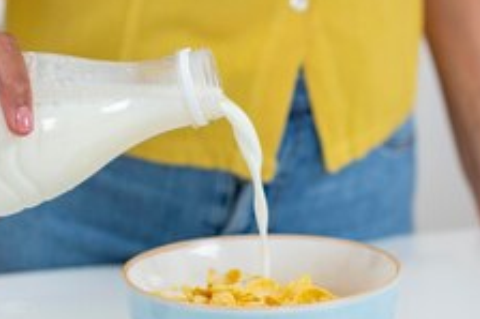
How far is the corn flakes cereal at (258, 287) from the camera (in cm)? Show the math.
Edge pixels: (159, 292), (332, 293)
True span ~ 9.1 cm
Span in pixels = sqrt((332 - 159)**2 + (293 - 292)**2) = 173 px
Focal length ~ 1710 px
Depth = focal length * true span / span in pixels = 1710 * 9.1 / 173 = 89.9 cm
